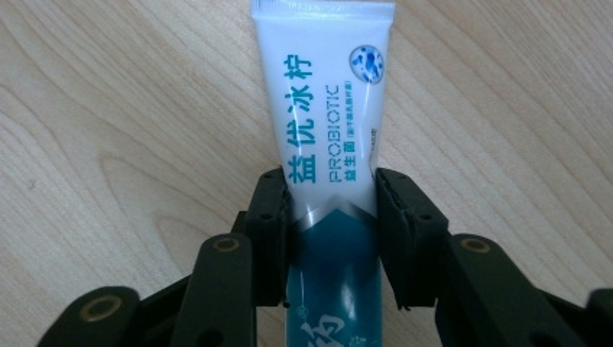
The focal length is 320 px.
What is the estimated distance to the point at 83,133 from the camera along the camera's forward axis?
11.0 centimetres

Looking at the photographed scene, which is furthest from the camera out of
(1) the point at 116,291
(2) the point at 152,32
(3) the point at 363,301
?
(2) the point at 152,32

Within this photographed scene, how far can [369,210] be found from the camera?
0.08 m

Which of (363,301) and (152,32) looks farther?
(152,32)

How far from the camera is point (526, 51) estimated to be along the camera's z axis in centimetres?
11.1

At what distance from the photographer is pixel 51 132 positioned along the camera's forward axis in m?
0.11

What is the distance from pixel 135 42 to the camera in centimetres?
10.9

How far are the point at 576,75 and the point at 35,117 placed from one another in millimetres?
192

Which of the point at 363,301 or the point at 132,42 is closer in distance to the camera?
the point at 363,301

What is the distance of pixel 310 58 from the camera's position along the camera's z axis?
82mm

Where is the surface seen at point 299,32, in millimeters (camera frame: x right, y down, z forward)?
(-2, -37, 83)

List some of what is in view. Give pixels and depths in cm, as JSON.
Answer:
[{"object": "toothpaste tube", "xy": [326, 109], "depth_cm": 8.0}]

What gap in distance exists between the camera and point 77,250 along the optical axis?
4.39 inches

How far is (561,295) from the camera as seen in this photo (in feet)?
0.39

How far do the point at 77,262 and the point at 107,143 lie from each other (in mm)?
44

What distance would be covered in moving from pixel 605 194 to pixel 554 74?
1.89 inches

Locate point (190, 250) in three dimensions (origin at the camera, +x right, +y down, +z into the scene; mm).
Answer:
(-42, 28, 112)

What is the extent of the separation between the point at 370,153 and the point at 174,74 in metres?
0.07
